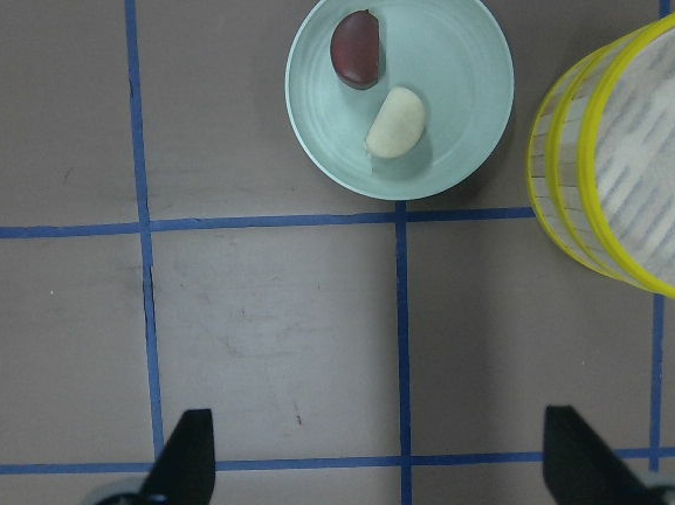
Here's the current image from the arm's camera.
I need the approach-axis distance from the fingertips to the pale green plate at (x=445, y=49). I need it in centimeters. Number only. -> 34.7
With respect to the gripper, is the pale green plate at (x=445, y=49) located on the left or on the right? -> right
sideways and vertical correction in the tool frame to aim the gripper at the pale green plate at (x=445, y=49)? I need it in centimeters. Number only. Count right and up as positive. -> 8.8, 18.1
